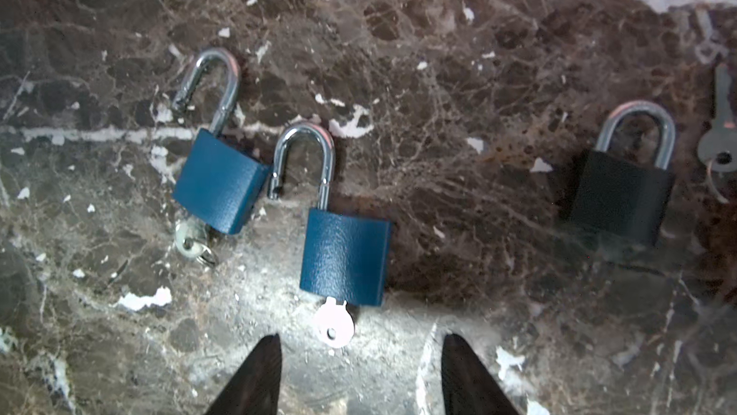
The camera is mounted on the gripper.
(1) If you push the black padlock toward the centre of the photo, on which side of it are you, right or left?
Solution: right
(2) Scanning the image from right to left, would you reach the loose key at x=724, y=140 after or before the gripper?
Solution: before
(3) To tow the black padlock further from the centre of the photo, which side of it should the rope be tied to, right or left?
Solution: right
